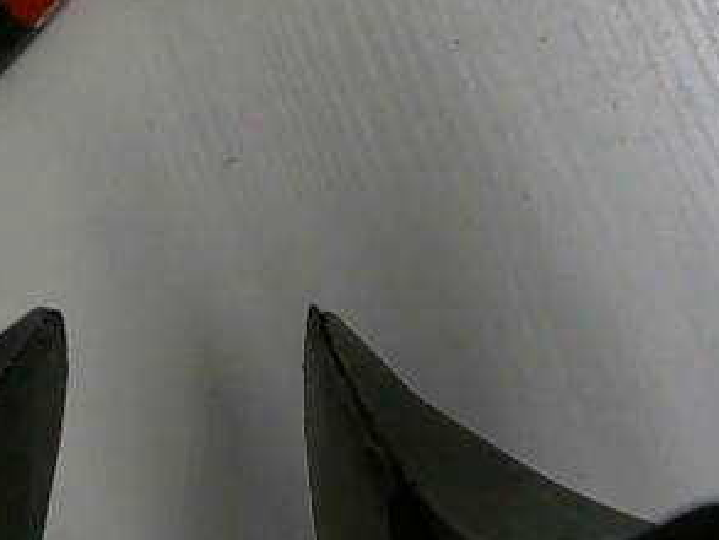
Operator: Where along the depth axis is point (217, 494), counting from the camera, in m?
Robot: 0.253 m.
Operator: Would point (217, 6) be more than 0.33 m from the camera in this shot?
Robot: No.
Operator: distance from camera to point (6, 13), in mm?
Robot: 238 mm.
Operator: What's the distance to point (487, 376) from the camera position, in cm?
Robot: 23.2 cm.
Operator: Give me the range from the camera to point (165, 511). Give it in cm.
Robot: 25.8 cm.
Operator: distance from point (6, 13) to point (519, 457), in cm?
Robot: 16.9 cm.
